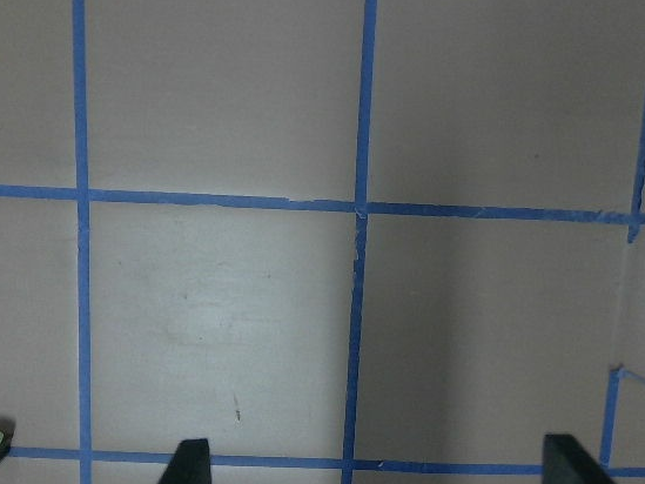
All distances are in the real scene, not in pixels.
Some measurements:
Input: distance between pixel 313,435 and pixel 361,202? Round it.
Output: ~22 centimeters.
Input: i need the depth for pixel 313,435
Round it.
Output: ~50 centimeters.
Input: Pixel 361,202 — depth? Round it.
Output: ~48 centimeters.
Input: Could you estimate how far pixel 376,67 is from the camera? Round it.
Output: ~46 centimeters.
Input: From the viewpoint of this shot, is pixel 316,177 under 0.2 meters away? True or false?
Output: False.
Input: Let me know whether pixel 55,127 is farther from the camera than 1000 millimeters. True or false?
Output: False.
